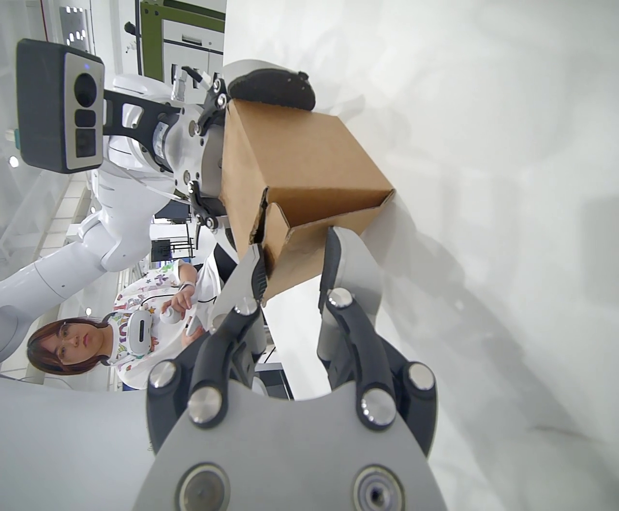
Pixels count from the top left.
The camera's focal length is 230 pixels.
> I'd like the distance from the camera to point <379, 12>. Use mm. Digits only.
126
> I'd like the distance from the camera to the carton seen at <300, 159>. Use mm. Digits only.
121
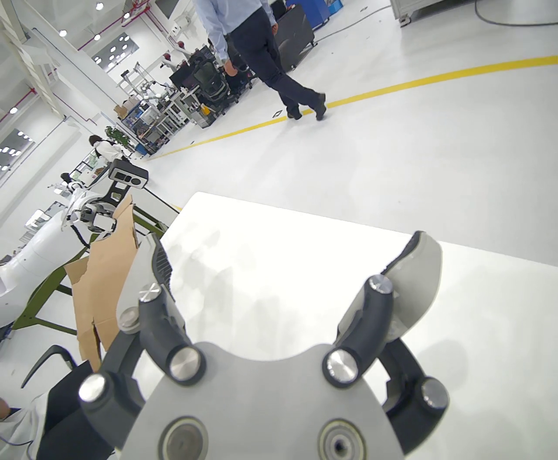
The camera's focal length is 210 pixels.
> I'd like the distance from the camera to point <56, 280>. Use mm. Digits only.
802
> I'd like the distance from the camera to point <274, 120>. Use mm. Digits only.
2355
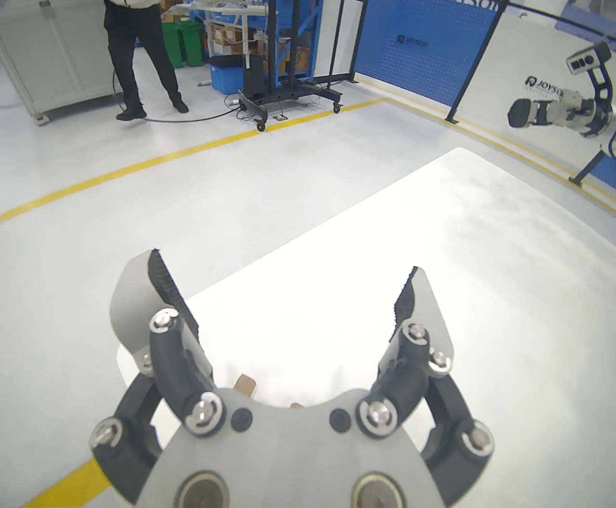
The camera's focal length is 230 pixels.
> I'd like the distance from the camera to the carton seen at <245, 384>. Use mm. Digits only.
236
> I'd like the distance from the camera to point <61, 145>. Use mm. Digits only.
1658
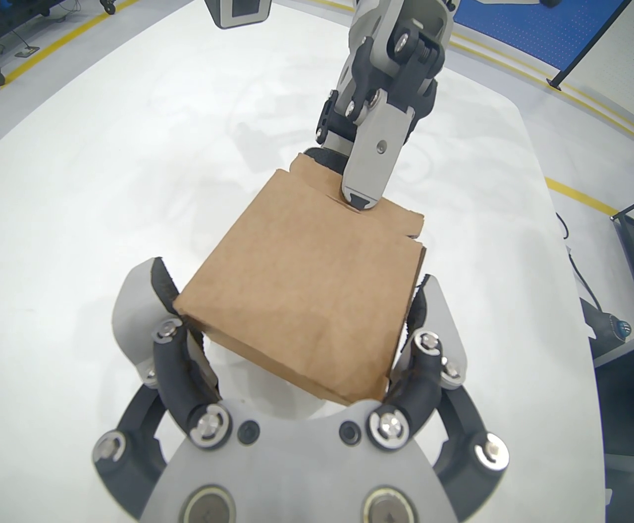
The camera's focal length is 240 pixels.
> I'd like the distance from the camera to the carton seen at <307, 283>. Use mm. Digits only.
92
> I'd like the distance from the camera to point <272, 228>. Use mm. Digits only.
103
